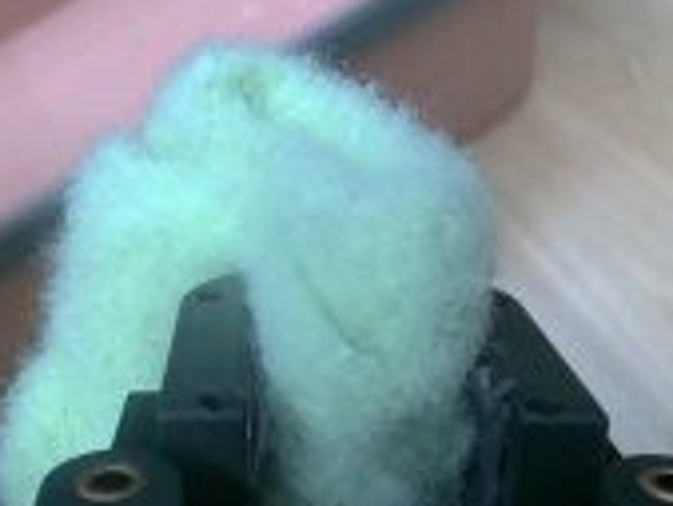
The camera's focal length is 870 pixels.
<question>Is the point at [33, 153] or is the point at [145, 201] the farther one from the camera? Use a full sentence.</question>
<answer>In this photo, of the point at [33, 153] and the point at [145, 201], the more distant one is the point at [33, 153].</answer>
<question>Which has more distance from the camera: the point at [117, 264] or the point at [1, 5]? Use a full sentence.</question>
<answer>Of the point at [1, 5] and the point at [117, 264], the camera is farther from the point at [1, 5].</answer>
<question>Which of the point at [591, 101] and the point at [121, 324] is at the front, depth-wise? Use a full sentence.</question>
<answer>Of the point at [591, 101] and the point at [121, 324], the lower depth value goes to the point at [121, 324].</answer>
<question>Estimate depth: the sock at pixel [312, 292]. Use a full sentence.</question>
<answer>The sock at pixel [312, 292] has a depth from the camera of 0.086 meters.</answer>
